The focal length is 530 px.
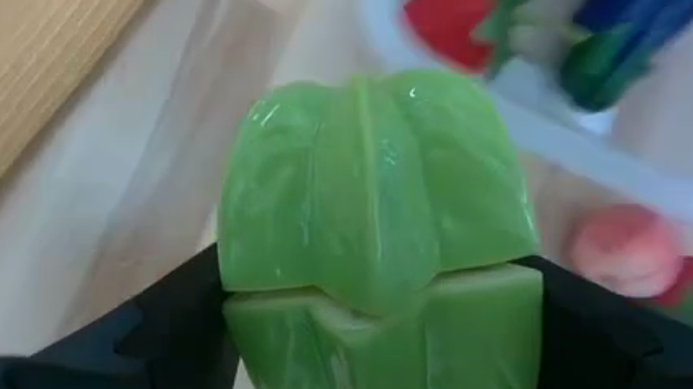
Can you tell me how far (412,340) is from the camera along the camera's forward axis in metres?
0.078

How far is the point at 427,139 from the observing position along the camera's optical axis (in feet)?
0.266

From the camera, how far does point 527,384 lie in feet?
0.272

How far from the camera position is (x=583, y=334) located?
7.0 centimetres

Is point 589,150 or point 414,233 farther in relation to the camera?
point 589,150

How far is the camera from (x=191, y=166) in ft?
0.519

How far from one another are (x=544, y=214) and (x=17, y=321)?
170 mm

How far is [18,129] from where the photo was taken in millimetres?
138

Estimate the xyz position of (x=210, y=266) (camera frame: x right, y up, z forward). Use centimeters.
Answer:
(-2.3, -1.2, 8.6)

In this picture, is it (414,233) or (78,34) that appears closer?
(414,233)

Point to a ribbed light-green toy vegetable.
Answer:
[379,248]

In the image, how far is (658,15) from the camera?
16.0cm

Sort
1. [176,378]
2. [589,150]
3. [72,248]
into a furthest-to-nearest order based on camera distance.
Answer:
[72,248], [589,150], [176,378]

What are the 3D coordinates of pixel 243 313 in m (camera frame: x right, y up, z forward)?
(-0.016, -0.018, 0.082)

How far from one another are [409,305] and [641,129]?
15.6 centimetres

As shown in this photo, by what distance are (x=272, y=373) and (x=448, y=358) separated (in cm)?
2.7

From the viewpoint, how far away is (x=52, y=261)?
14.9 cm

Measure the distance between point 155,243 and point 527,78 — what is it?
0.438ft
